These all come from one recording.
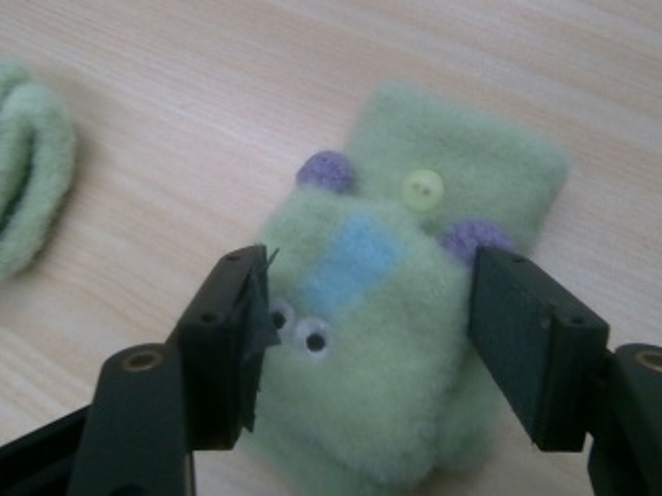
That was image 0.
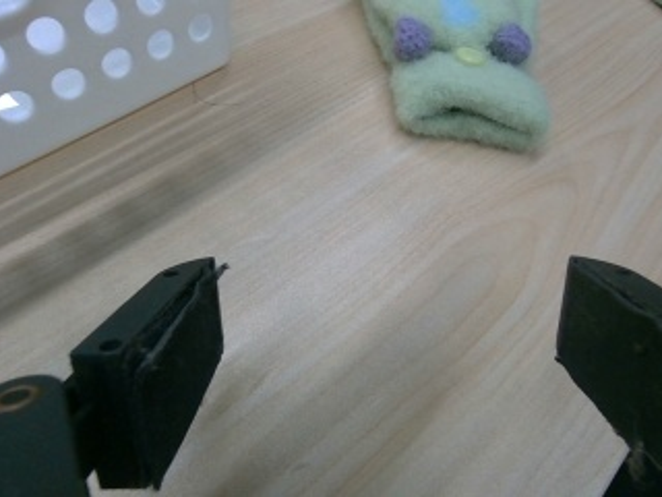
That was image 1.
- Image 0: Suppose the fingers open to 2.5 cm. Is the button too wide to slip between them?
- No
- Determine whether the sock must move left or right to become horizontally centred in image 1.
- Left
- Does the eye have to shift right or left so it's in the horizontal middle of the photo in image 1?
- Left
